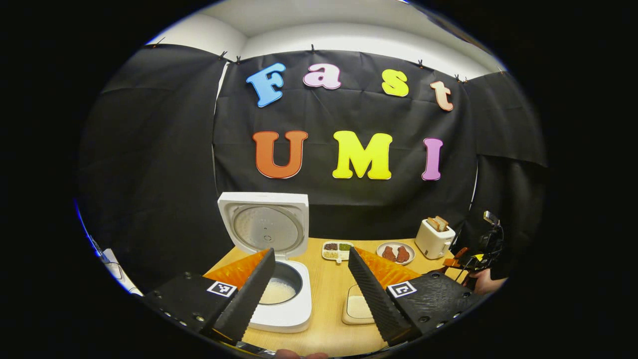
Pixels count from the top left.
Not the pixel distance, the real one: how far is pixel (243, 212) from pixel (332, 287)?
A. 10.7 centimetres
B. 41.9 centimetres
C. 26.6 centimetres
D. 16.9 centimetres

B

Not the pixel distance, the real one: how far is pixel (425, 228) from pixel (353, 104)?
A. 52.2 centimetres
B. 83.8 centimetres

B

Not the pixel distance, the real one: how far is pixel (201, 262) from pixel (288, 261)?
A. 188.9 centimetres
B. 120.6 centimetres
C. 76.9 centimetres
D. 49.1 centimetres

C

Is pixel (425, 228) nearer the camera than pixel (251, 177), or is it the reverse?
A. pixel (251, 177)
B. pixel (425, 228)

B

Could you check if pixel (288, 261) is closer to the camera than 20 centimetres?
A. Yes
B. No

B

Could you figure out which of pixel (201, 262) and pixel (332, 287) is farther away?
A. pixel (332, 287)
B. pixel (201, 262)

B

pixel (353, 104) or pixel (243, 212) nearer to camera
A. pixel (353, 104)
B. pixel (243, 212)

B

